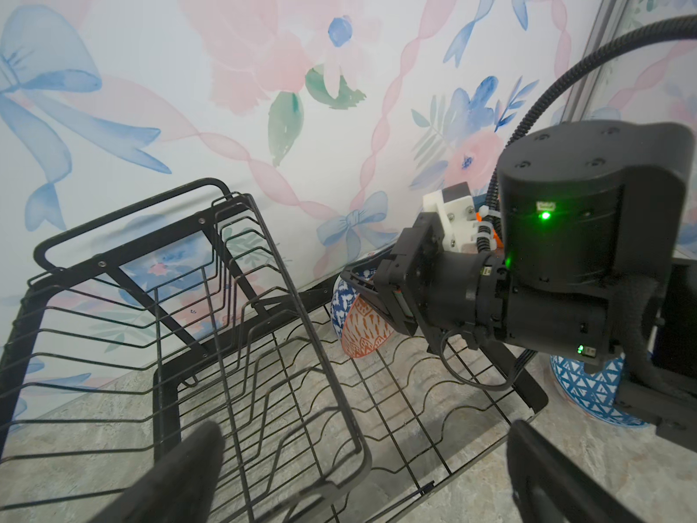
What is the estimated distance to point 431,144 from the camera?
509 millimetres

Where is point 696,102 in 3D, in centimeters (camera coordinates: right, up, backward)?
(54.9, 23.4, -43.4)

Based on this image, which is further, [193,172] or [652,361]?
[193,172]

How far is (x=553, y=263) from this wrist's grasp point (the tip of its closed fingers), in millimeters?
110

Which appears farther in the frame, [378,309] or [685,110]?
[685,110]

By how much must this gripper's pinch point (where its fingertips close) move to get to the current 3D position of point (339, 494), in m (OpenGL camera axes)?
(-0.008, -0.048, -0.041)

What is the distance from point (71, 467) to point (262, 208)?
421 mm

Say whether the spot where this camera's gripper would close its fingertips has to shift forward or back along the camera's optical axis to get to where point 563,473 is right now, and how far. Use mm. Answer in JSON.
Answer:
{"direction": "back", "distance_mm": 28}

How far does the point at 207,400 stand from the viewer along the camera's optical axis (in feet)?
1.376

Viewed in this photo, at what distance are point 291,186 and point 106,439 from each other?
42.9 centimetres

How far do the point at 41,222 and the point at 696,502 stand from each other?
29.69 inches

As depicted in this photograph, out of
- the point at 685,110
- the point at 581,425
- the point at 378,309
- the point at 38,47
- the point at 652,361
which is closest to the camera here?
the point at 652,361

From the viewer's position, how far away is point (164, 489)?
69mm

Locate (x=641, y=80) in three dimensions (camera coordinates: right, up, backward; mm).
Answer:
(511, 294, -486)

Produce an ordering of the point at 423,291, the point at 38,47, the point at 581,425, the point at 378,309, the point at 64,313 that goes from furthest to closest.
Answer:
1. the point at 64,313
2. the point at 581,425
3. the point at 38,47
4. the point at 378,309
5. the point at 423,291

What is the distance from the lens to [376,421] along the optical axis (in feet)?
1.177

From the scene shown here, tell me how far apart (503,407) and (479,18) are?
499 mm

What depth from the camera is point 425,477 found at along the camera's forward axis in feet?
1.044

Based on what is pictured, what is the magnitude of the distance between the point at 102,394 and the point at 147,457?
14.8cm

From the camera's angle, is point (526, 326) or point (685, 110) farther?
point (685, 110)

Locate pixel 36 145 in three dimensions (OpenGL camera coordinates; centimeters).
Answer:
(-30.6, 10.7, -31.0)

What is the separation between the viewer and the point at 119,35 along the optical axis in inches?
11.40

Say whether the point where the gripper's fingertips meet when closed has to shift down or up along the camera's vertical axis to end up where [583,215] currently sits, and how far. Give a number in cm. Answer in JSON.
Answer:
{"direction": "up", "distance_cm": 7.0}

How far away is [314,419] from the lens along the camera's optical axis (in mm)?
372

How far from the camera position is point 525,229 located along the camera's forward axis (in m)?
0.128

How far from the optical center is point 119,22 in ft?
0.934

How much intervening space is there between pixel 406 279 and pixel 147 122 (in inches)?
12.99
